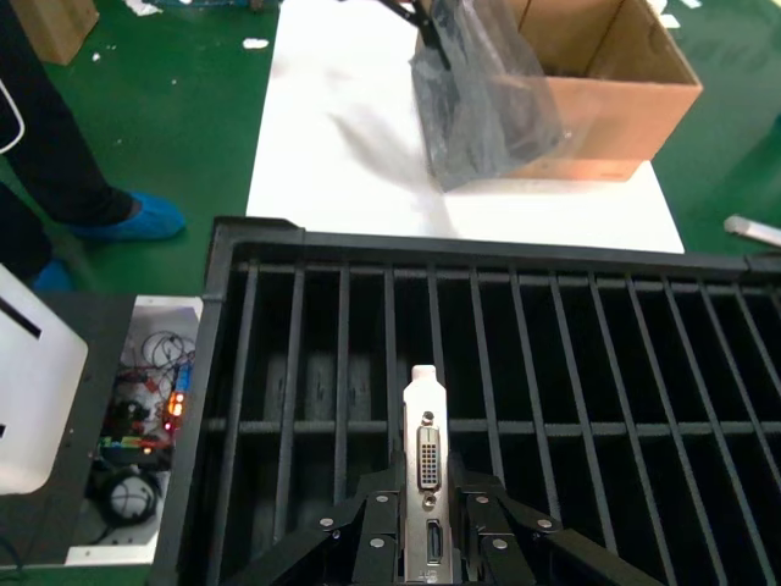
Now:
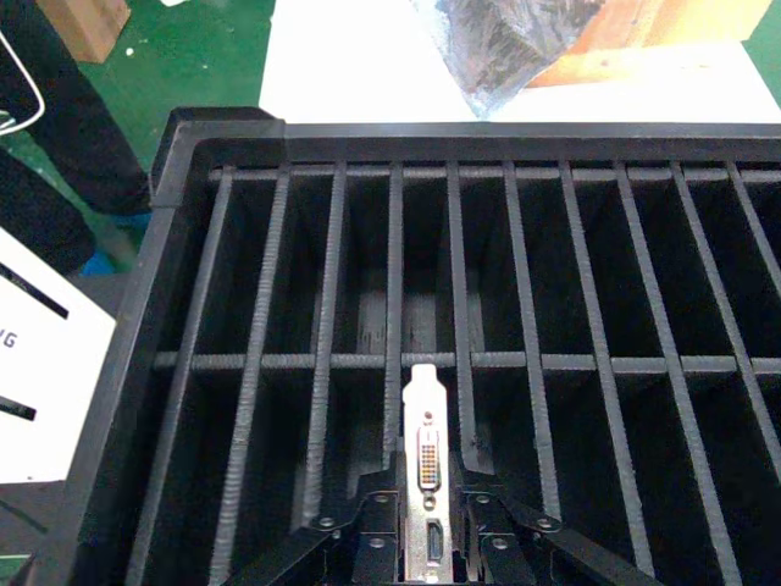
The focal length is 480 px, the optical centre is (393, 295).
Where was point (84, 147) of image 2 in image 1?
[53, 159]
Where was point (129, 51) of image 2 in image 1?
[96, 57]
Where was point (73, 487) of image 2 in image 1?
[167, 523]
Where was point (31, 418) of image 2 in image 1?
[1, 434]
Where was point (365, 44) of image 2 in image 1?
[350, 122]
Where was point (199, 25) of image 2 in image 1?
[170, 38]
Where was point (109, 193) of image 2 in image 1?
[72, 204]
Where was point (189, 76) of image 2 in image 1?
[157, 89]
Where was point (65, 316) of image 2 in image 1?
[38, 335]
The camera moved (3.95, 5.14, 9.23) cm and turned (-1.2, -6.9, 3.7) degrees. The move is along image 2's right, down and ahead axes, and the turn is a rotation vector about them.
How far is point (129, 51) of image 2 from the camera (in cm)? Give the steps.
Same point in image 1: (96, 57)
Lens distortion: small
With the camera's turn undone = (96, 57) rotated by (1.2, 6.9, -3.7) degrees = (154, 77)
Parallax in y = 77 - 51 = 26 px
Pixels from centre = 77 - 295 = -218 px
Depth = (focal length * move down - pixels from centre * move ahead) / parallax = (480 * 5.14 - (-218) * 9.23) / 26 = (2467.2 - (-2012.14)) / 26 = 4479.34 / 26 = 172.3 cm
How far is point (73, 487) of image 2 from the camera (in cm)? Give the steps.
Same point in image 1: (167, 523)
Lens distortion: small
With the camera's turn undone = (167, 523) rotated by (1.2, 6.9, -3.7) degrees = (250, 512)
Parallax in x = 250 - 73 = 177 px
Pixels from centre = 250 - 393 = -143 px
Depth = (focal length * move right - pixels from centre * move ahead) / parallax = (480 * 3.95 - (-143) * 9.23) / 177 = (1896 - (-1319.89)) / 177 = 3215.89 / 177 = 18.2 cm
